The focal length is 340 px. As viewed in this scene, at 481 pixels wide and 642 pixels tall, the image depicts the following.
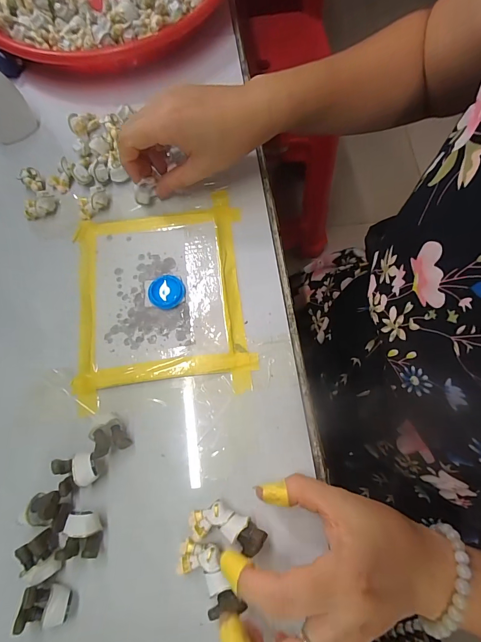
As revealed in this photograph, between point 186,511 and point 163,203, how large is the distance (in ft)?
0.846

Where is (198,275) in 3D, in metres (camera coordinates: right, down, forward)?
(-0.036, -0.039, 0.290)

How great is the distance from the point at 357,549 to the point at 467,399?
11.3cm

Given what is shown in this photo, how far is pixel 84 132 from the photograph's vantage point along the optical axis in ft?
1.060

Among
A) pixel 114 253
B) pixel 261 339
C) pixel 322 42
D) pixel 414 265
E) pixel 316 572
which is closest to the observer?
pixel 316 572

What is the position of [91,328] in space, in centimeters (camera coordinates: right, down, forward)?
(-12.2, 0.6, 27.9)

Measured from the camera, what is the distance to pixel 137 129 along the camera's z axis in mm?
253

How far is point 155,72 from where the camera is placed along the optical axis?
1.233ft

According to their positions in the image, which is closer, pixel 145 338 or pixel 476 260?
pixel 476 260

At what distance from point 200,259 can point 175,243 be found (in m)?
0.028

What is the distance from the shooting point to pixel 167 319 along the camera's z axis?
27.9 centimetres

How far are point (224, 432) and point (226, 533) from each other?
65mm

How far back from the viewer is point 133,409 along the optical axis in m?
0.259

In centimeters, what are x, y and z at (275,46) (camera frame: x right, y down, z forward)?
(8.6, -67.4, 83.4)

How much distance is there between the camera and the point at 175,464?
0.247 m

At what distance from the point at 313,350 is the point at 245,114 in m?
0.283

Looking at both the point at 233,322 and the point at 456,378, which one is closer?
the point at 456,378

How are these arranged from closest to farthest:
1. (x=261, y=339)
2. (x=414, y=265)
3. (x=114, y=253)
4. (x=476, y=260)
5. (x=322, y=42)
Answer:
(x=476, y=260)
(x=414, y=265)
(x=261, y=339)
(x=114, y=253)
(x=322, y=42)

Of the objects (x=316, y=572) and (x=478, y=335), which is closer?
(x=316, y=572)

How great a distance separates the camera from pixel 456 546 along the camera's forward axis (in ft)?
0.675

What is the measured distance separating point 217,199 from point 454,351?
22.8 cm

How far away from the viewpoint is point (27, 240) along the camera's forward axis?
0.310 meters

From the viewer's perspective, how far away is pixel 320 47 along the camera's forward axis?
0.899m
